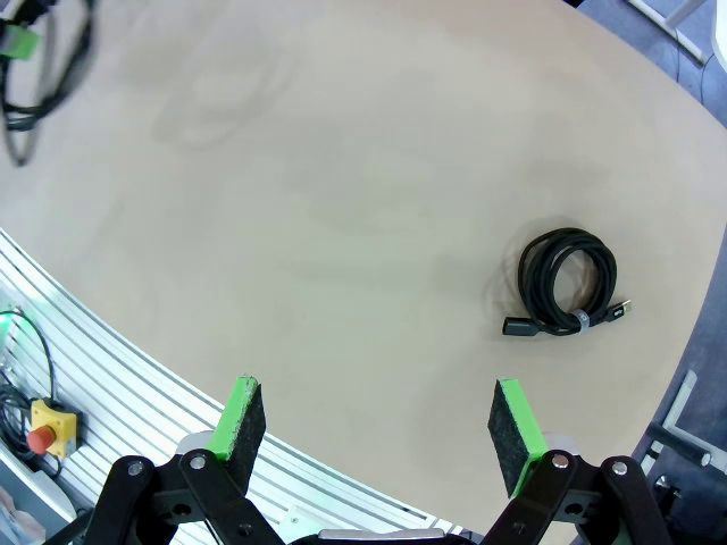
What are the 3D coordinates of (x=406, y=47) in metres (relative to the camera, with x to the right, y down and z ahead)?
(0.044, -0.249, 0.385)

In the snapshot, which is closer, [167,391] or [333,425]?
[333,425]

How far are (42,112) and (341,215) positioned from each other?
0.446 metres

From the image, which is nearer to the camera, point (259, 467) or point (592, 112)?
point (592, 112)

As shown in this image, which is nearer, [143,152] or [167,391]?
[143,152]

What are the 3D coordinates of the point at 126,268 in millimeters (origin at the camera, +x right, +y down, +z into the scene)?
(-256, -14, 392)

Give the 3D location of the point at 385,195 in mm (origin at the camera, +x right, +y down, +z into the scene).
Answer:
(20, -82, 384)

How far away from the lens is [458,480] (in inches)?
14.95

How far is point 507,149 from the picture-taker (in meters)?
0.381

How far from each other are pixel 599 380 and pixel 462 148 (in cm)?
28.0

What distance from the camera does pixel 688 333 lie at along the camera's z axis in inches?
14.67

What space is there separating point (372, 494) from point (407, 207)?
395mm

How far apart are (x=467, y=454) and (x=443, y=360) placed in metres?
0.103

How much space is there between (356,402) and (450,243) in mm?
176

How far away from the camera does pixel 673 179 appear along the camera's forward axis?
14.76 inches

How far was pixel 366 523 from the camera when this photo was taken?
52.5 centimetres

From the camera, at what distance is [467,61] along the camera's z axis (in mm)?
383

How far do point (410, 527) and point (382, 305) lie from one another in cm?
36.7

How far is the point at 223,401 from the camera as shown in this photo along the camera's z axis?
388 mm

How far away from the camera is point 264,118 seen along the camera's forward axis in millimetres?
389

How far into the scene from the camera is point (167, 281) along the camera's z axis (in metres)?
0.390
